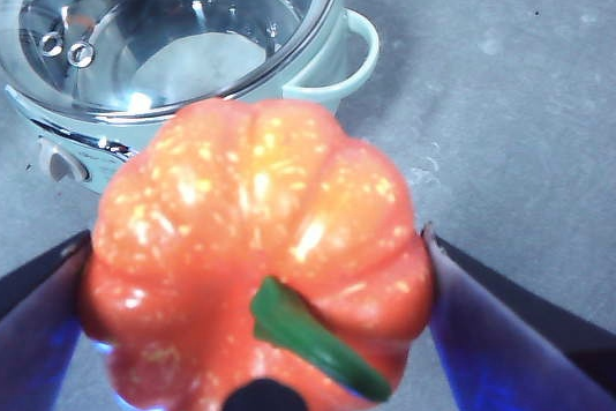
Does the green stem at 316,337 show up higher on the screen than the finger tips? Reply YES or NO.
NO
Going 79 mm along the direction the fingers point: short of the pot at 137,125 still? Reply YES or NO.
YES
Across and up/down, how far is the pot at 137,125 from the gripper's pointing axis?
left by 6.6 cm, then down by 2.4 cm
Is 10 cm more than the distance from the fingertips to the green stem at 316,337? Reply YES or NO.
YES
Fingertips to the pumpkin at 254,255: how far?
4.1 cm
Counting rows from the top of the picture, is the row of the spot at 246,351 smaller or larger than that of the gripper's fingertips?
larger
